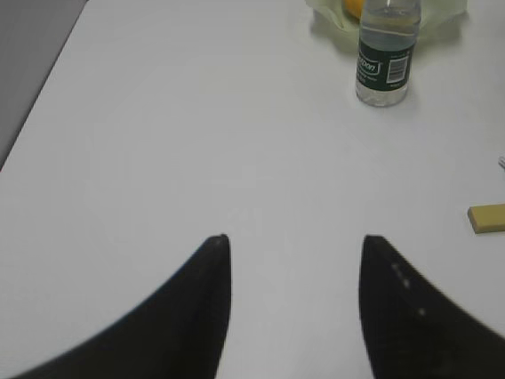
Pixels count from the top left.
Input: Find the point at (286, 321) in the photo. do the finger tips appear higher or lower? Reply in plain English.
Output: In the photo, the finger tips appear higher than the point at (286, 321).
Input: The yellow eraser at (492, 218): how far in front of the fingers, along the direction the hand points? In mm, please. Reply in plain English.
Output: The forward offset of the yellow eraser at (492, 218) from the gripper's fingertips along the gripper's axis is 236 millimeters.
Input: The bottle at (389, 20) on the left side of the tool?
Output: nope
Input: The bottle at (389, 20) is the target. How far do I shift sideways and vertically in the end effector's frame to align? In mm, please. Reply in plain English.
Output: Aligning the claw with the bottle at (389, 20) in the end effector's frame takes 96 millimeters right and 41 millimeters up.
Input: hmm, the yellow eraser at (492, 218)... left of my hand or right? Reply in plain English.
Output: Measured against the claw, the yellow eraser at (492, 218) lies right.
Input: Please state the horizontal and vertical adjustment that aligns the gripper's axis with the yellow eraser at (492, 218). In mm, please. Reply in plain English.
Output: Aligning the claw with the yellow eraser at (492, 218) in the gripper's frame takes 176 millimeters right and 115 millimeters down.
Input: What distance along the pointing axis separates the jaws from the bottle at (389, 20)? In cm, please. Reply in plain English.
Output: Along the tool axis, the bottle at (389, 20) sits beyond the tool tip by 34 centimeters.
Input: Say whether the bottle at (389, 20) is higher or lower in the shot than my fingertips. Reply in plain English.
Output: The bottle at (389, 20) is higher in the shot.
